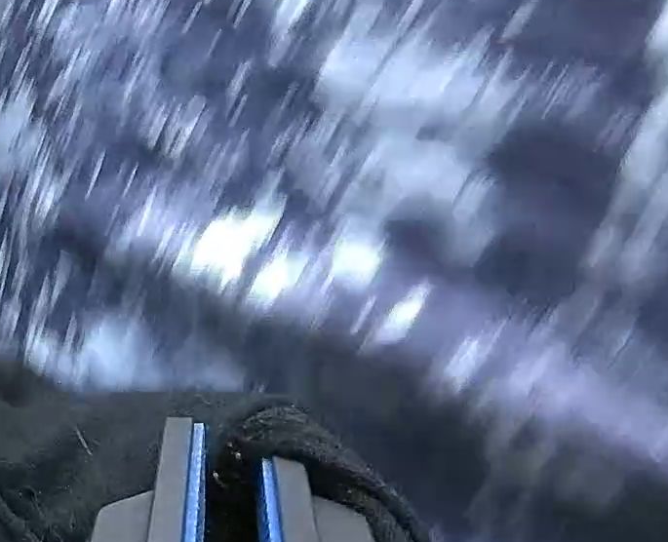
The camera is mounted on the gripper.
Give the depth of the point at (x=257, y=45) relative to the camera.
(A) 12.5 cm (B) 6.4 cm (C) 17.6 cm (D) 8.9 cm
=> (C) 17.6 cm
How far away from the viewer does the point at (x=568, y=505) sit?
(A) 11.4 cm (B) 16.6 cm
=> (A) 11.4 cm
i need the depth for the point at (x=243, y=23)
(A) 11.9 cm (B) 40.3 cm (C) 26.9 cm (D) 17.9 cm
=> (D) 17.9 cm
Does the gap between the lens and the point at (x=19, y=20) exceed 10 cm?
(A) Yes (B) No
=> (A) Yes
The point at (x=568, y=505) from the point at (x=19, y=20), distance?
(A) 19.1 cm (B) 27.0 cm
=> (B) 27.0 cm
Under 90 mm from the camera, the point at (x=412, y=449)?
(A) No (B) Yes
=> (A) No
